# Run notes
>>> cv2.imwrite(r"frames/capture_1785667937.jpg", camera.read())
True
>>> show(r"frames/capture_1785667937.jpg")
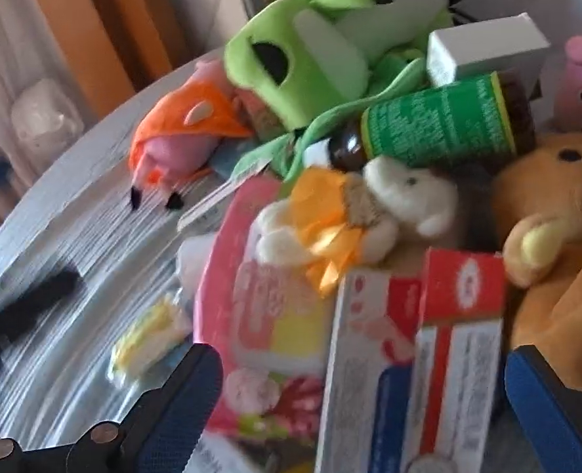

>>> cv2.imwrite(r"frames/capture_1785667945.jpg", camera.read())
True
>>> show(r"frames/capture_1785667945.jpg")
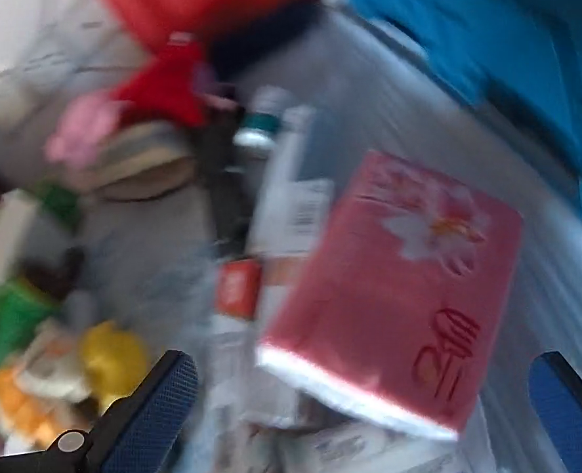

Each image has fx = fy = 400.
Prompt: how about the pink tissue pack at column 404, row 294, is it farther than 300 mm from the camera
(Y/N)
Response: N

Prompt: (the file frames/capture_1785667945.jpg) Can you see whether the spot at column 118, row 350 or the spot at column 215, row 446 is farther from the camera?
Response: the spot at column 118, row 350

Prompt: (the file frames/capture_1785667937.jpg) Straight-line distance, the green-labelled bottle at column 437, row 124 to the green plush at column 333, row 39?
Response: 136 mm

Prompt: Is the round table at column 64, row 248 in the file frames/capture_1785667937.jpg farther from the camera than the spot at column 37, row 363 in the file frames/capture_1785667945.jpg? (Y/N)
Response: Y

